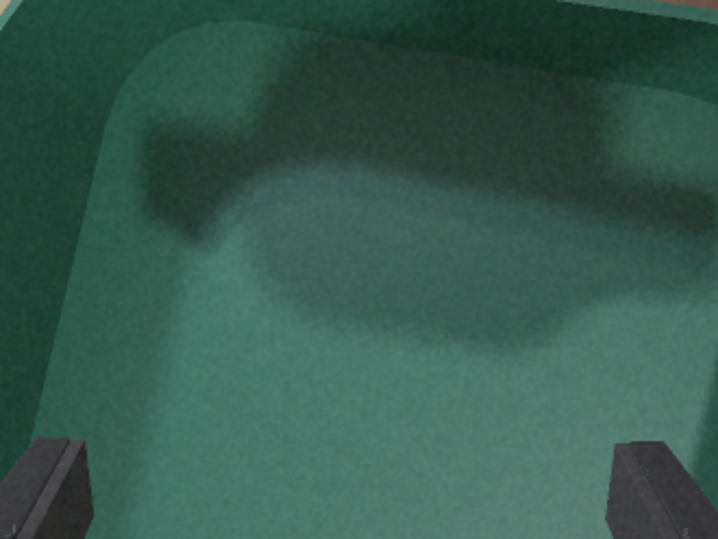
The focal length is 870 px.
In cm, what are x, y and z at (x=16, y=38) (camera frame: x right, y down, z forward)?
(-7.5, -5.1, 18.9)

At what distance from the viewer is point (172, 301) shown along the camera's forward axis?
0.225 meters

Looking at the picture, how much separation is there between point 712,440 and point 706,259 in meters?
0.040

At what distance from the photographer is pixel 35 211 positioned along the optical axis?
0.213m

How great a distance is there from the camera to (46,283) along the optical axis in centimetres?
22.4

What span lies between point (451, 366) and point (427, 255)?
27 millimetres

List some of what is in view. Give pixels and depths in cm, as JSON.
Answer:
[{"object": "bin", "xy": [379, 355], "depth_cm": 21.1}]

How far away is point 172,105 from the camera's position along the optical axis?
0.228 m

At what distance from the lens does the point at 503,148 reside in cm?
20.5

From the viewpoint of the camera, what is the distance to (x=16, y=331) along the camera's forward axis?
8.52 inches

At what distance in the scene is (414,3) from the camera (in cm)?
17.5

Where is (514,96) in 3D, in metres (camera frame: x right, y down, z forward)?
(0.037, -0.041, 0.205)

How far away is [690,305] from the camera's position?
0.193 m
